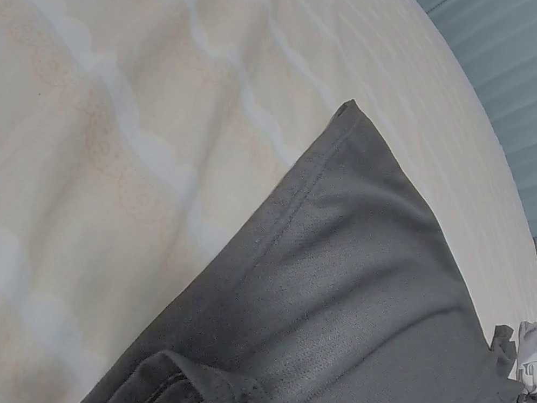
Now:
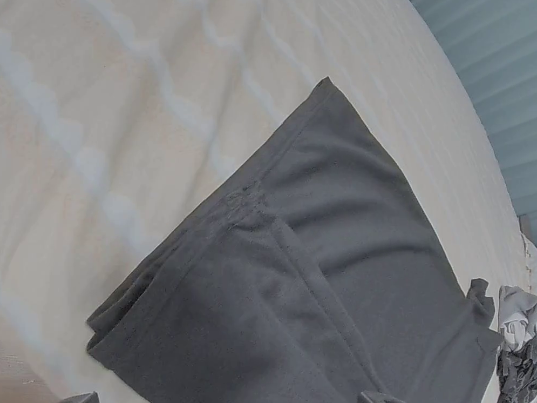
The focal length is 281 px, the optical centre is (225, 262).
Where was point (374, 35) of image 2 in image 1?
[398, 49]
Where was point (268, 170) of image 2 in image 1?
[272, 238]
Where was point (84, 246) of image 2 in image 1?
[0, 374]
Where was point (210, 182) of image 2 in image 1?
[186, 265]
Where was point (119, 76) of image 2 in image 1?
[57, 109]
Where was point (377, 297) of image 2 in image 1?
[400, 383]
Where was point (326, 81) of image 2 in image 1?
[350, 105]
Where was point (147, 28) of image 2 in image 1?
[108, 36]
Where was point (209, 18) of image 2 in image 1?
[198, 22]
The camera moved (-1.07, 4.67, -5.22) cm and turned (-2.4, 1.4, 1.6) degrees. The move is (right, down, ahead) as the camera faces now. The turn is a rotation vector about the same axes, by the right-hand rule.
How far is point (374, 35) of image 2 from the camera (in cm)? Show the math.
Same point in image 1: (398, 49)
Lens distortion: too large to triangulate
Estimated depth ~ 36.8 cm
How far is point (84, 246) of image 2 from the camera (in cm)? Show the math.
Same point in image 1: (0, 374)
Lens distortion: too large to triangulate
Estimated depth ~ 13.1 cm
